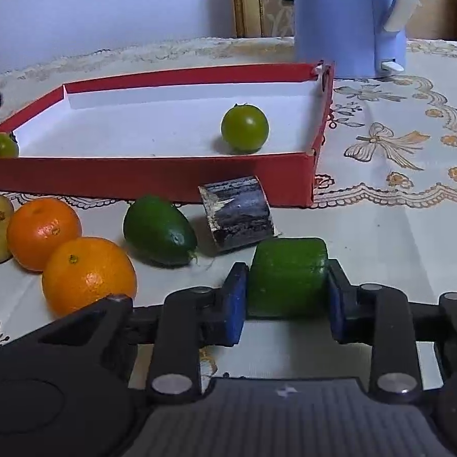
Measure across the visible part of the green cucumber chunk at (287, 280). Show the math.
Actual size ≈ 3.0 cm
Endpoints: (287, 320), (288, 238)
Size in the image = √((288 − 287)² + (320 − 238)²) = 82 px
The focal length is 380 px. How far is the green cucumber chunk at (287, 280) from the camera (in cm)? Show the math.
Depth = focal length × actual size / size in the image = 380 × 3.0 / 82 = 13.9 cm
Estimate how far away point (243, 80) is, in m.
0.379
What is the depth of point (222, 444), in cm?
4.3
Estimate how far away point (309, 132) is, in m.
0.306
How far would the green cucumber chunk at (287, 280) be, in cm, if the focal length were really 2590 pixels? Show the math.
Depth = focal length × actual size / size in the image = 2590 × 3.0 / 82 = 94.8 cm
